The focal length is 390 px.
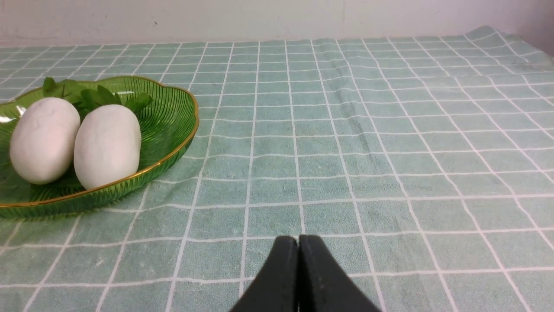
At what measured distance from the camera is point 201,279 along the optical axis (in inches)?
11.37

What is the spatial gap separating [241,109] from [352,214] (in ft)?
0.784

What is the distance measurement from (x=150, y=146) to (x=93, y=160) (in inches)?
3.80

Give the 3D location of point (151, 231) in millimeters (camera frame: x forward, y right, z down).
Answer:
(331, -113, 57)

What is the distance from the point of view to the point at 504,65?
2.026ft

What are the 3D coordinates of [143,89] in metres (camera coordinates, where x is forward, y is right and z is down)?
(0.491, -0.177, -0.091)

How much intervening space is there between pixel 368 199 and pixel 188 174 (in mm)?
178

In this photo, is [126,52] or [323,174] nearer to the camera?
[323,174]

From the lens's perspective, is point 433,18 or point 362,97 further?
point 433,18

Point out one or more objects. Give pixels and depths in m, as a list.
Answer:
- green plate (172,117): 0.464 m

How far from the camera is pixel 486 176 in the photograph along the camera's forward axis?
0.387m

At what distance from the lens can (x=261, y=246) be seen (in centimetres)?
31.4

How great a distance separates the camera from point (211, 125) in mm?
483

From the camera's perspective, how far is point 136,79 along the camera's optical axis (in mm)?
497

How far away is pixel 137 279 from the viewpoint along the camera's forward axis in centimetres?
29.0

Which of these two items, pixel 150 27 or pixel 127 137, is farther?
pixel 150 27

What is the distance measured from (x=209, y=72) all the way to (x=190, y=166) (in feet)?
0.879

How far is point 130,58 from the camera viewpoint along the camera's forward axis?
26.88 inches
